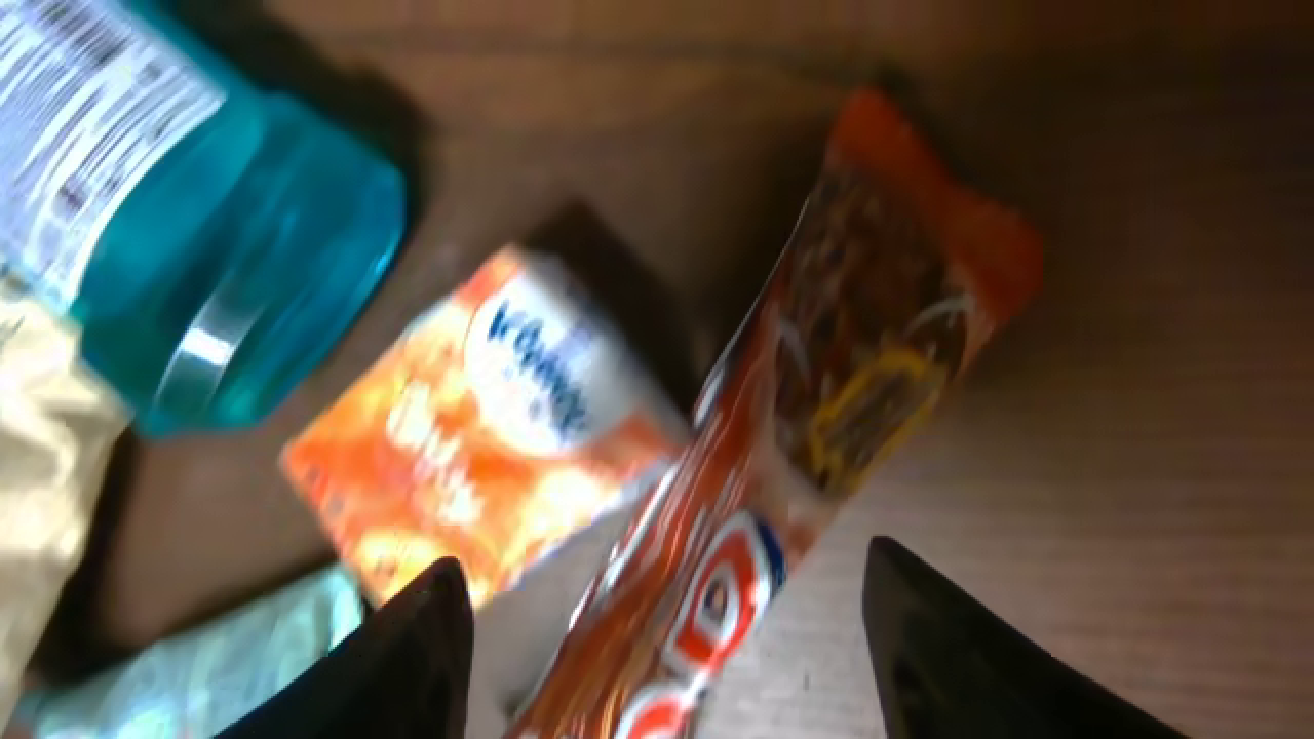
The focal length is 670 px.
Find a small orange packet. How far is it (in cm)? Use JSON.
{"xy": [483, 430], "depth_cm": 12.9}
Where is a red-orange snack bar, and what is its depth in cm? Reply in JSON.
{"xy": [824, 411], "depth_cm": 11.3}
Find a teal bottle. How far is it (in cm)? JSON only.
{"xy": [226, 226], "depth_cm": 13.4}
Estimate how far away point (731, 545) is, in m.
0.12
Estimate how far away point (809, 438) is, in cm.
11.4
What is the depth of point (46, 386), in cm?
16.4
